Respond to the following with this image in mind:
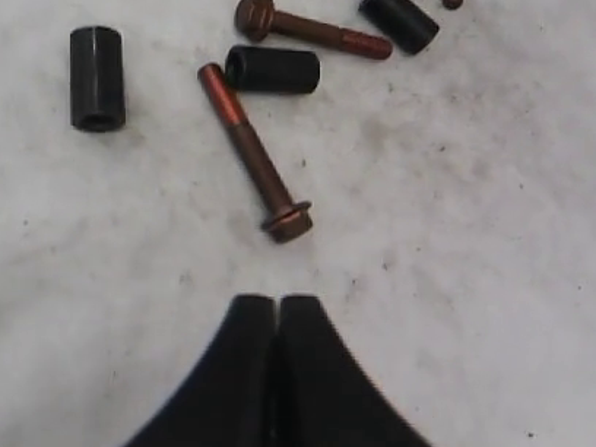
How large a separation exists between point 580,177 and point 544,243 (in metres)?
0.049

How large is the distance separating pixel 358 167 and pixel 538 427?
12.2 centimetres

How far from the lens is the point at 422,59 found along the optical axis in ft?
1.087

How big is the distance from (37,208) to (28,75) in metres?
0.048

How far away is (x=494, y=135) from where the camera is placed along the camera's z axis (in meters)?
0.337

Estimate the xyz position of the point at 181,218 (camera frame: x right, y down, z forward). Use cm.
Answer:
(-4.0, -0.2, 25.0)

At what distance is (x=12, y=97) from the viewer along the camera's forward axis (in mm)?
234

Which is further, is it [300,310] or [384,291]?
[384,291]

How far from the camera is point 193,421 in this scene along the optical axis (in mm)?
80

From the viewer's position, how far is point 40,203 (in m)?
0.228

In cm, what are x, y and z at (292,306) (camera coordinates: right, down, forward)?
(-0.1, 1.3, 11.2)

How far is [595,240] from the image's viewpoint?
13.61 inches

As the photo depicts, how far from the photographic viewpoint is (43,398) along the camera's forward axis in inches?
8.37

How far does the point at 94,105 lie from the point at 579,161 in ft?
0.788

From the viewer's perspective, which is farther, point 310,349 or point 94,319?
point 94,319

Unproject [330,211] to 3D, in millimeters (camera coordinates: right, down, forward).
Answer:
(13, -5, 281)

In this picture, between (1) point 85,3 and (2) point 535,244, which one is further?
(2) point 535,244

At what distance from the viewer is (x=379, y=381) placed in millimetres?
268

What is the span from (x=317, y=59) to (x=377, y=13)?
52 mm

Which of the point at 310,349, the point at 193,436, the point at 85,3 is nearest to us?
the point at 193,436

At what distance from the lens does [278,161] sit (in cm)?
27.6

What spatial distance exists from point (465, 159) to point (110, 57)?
0.164m

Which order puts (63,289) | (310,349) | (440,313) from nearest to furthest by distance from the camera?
(310,349)
(63,289)
(440,313)
